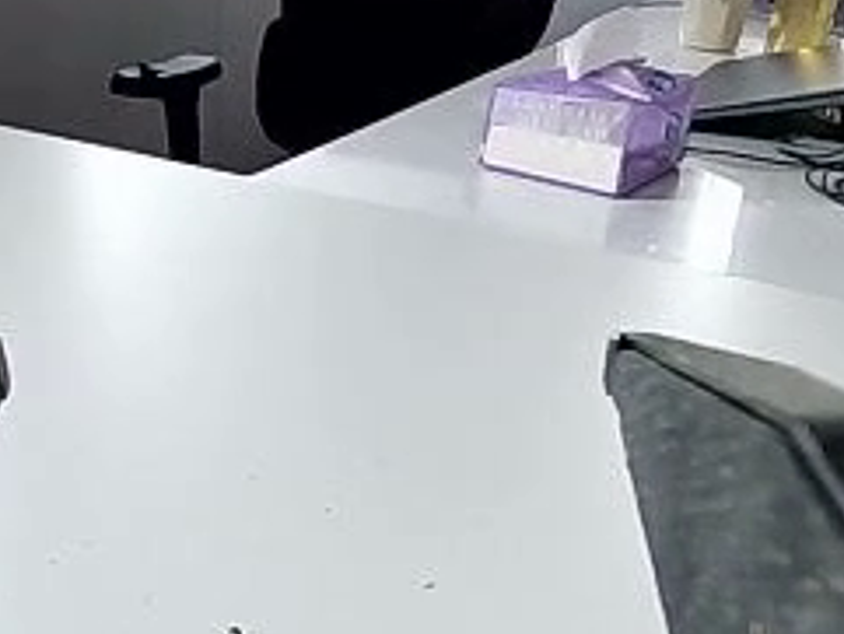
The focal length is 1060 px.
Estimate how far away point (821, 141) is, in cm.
80.2
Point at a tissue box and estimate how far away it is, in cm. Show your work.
Location: (604, 131)
Edge pixels: (495, 100), (683, 143)
Span in pixels = sqrt((683 - 495)^2 + (143 - 100)^2) = 193 px
Physical span ≈ 12.4 cm
Depth = focal length * physical span / span in pixels = 1060 * 12.4 / 193 = 68.1 cm
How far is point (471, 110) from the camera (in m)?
0.85
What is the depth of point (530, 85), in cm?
66.2
